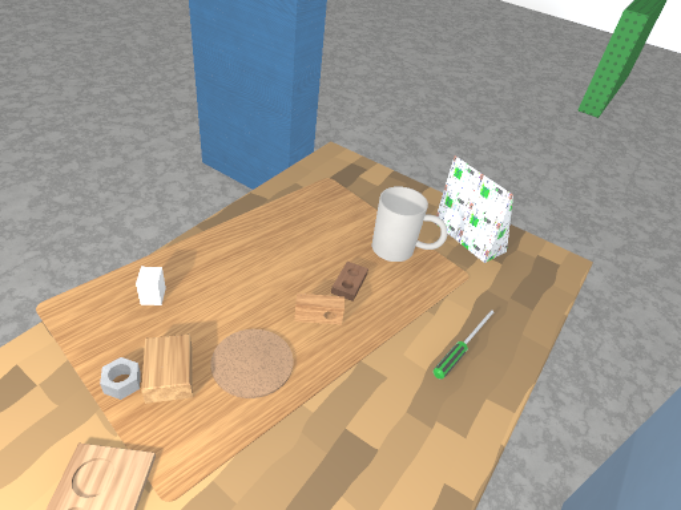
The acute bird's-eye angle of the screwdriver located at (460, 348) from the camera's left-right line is 50°.
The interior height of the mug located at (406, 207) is 8.6 cm.
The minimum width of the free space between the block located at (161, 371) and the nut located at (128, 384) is 0.7 cm.
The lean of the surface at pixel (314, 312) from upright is 2°.
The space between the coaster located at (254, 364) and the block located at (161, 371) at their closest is 2.2 cm.
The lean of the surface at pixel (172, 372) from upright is 90°.
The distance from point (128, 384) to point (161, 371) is 3.8 cm.
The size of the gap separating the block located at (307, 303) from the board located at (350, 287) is 2.8 cm.
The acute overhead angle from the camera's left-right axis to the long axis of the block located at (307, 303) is 0°.
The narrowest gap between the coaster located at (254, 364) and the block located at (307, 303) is 3.5 cm.
